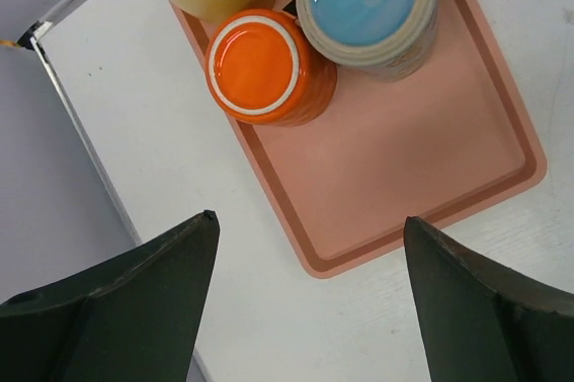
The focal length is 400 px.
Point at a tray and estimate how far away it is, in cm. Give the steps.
Position in the image: (435, 146)
Endpoints: (255, 171), (499, 51)
Apparent span = sqrt((499 - 255)^2 + (171 - 51)^2) = 272 px
Actual span ≈ 22.7 cm
Depth = focal length * actual span / apparent span = 400 * 22.7 / 272 = 33.4 cm
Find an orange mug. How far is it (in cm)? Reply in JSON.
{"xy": [268, 78], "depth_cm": 28.4}
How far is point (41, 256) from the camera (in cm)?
39.3
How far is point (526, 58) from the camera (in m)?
0.327
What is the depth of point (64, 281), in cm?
8.7
